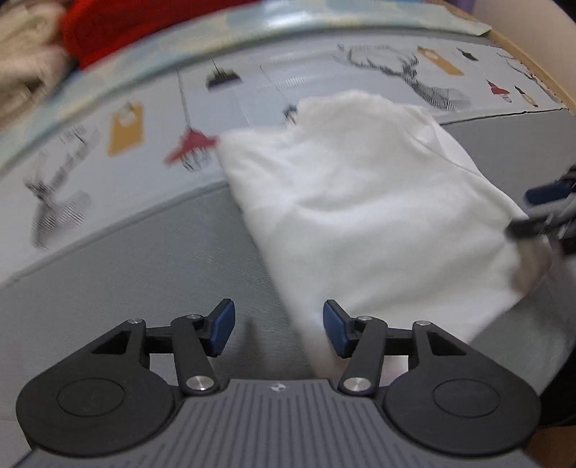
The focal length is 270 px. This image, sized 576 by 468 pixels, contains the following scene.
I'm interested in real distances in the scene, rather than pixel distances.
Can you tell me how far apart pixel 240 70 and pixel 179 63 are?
150 millimetres

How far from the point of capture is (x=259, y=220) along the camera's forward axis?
0.181m

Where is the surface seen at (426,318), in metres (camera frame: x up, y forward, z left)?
(-0.053, 0.158, -0.100)

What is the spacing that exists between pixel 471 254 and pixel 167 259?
25.6 cm

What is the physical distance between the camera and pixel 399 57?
390mm

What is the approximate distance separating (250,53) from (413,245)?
448mm

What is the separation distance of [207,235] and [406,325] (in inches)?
7.08

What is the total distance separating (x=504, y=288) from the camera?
0.165 m

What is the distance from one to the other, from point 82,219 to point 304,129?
27.5 centimetres

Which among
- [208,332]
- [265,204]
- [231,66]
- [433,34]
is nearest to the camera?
[208,332]

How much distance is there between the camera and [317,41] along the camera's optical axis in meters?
0.421

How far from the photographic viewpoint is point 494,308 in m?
0.161

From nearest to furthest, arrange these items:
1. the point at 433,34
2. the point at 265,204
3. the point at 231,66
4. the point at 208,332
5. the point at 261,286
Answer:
the point at 208,332 < the point at 265,204 < the point at 261,286 < the point at 231,66 < the point at 433,34

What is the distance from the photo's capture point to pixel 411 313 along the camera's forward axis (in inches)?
6.27

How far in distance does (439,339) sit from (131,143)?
0.386m

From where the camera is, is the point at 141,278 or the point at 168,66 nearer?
the point at 141,278

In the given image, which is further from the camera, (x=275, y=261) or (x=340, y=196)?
(x=340, y=196)

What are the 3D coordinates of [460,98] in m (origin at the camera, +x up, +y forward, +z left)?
(0.244, 0.331, -0.309)

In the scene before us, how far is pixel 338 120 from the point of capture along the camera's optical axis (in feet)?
0.760

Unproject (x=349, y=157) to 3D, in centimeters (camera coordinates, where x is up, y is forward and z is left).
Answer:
(7.1, 21.5, -5.9)

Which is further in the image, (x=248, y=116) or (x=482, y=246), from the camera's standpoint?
(x=248, y=116)

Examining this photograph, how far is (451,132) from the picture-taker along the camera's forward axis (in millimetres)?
287

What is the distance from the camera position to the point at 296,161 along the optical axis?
218 mm
